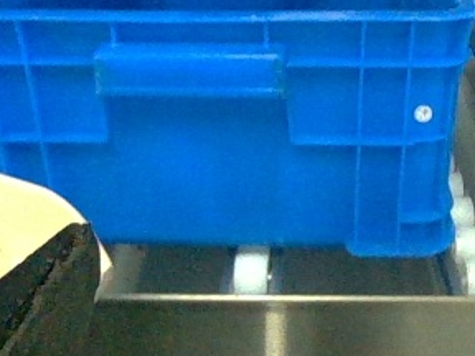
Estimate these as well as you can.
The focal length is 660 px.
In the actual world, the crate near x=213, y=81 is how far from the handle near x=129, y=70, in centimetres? 4.6
